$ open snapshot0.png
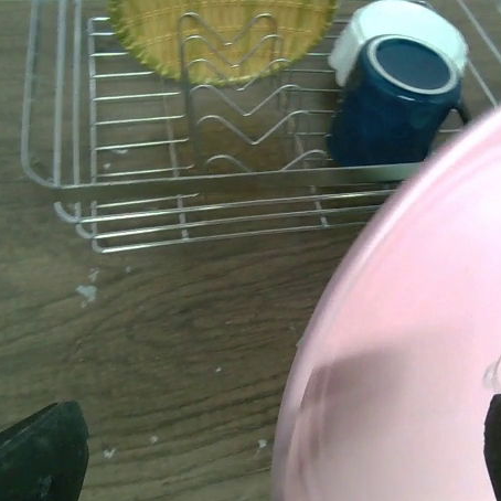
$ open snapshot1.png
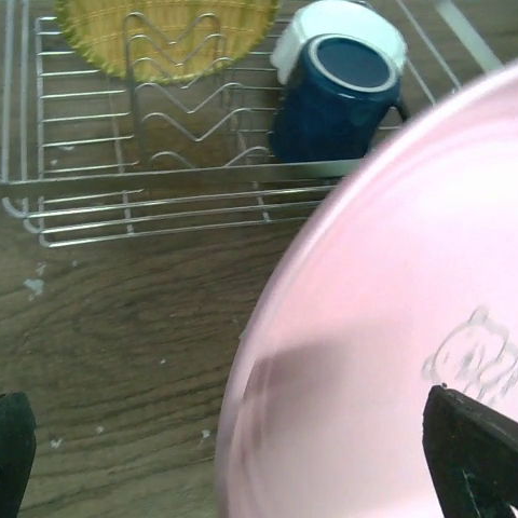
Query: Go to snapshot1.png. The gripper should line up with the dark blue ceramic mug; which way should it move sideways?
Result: right
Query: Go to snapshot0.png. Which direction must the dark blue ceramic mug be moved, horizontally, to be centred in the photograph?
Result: left
